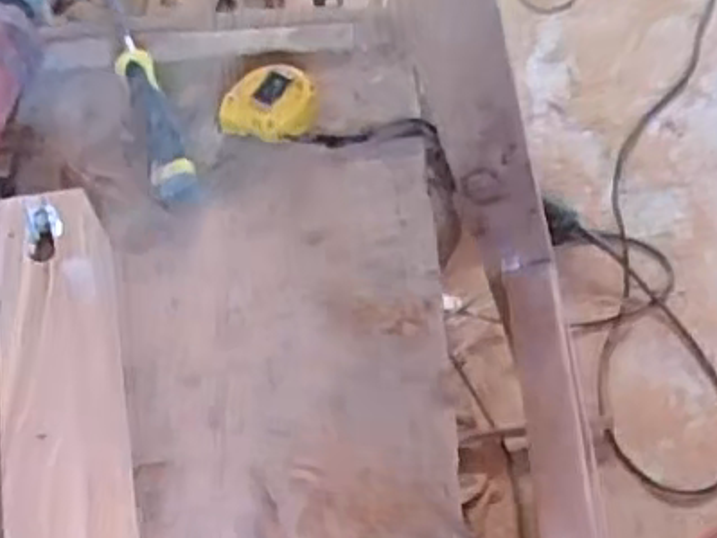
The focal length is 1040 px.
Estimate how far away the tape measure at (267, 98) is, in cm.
74.1
